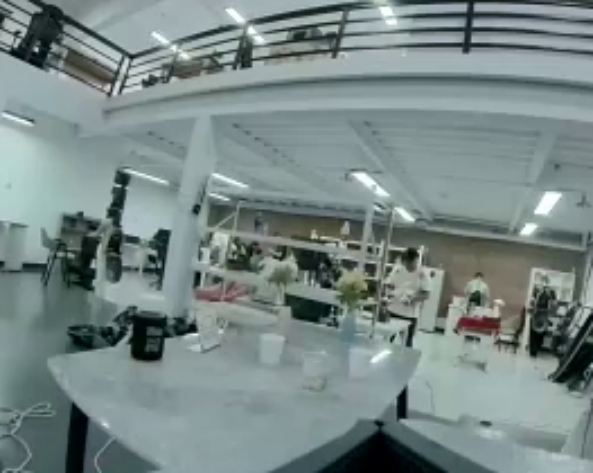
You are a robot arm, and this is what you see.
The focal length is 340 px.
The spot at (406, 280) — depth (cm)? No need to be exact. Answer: 375 cm
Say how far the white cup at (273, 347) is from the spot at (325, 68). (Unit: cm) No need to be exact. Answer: 274 cm
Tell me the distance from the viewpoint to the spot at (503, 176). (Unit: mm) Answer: 3910 mm
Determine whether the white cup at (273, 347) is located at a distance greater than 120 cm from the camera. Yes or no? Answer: no
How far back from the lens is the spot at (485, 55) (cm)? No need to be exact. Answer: 220 cm
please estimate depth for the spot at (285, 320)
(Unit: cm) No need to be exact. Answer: 125 cm
